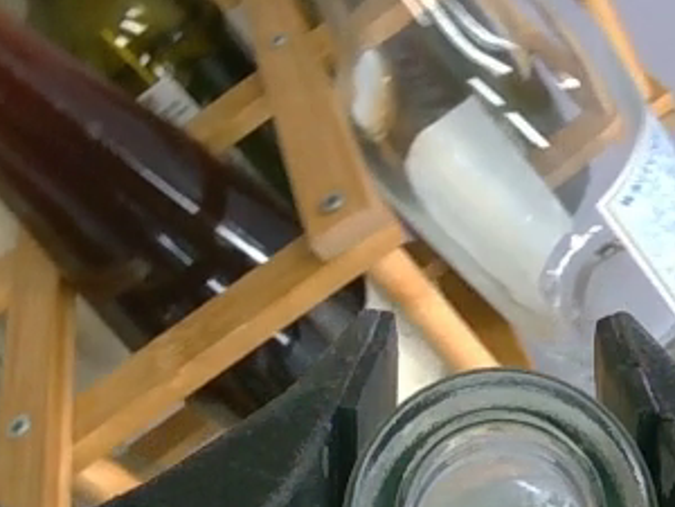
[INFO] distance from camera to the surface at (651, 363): 0.114 m
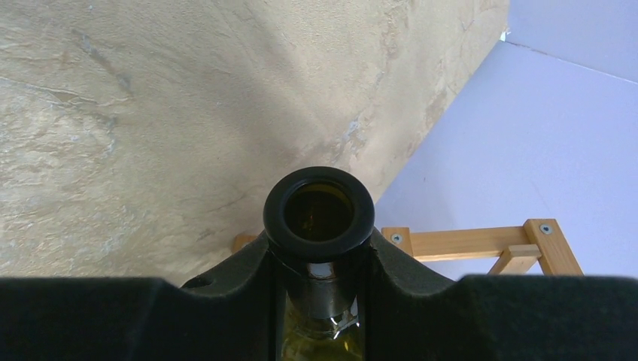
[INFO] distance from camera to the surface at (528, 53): 0.433 m
